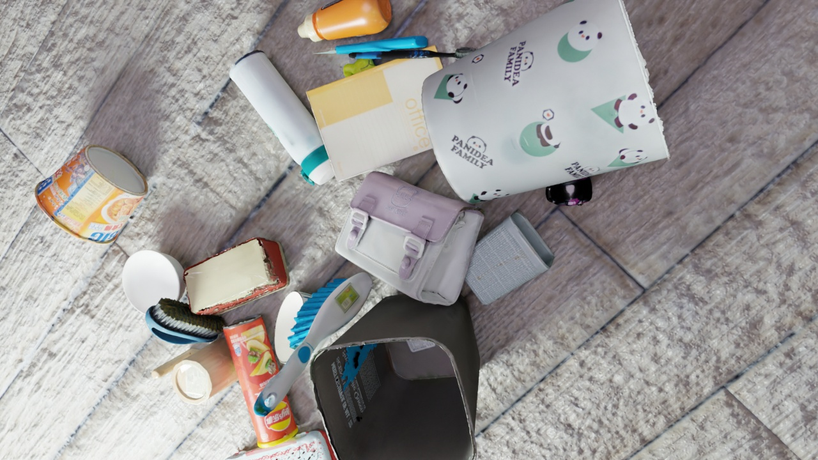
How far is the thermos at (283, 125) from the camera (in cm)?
92.1
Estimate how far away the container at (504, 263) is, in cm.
84.5
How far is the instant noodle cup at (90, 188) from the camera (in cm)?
100.4
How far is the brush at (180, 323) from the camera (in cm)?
99.5
